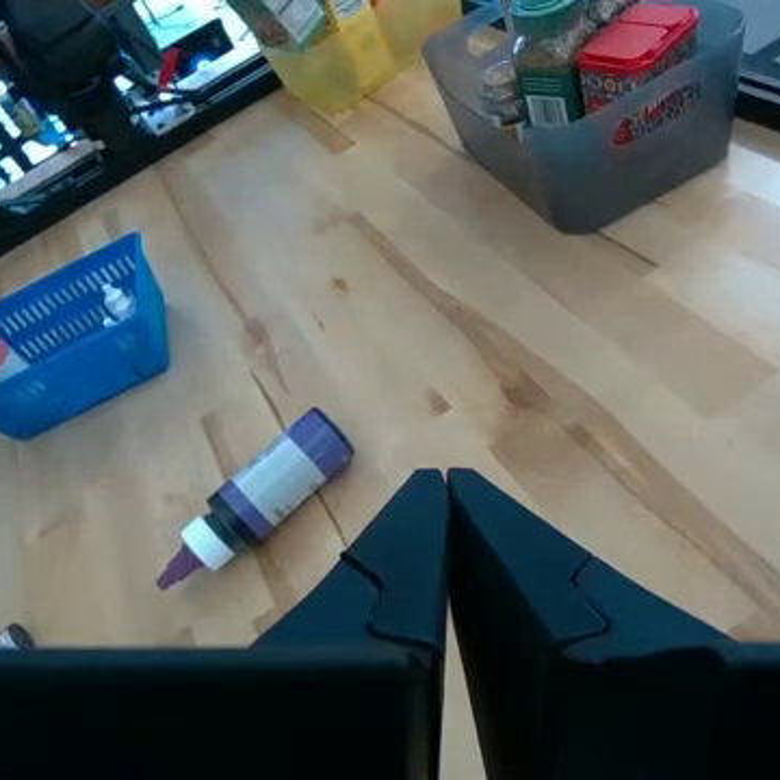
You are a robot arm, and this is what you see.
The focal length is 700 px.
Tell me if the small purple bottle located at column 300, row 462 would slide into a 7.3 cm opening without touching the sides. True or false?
true

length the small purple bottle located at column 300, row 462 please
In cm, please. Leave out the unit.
12.1

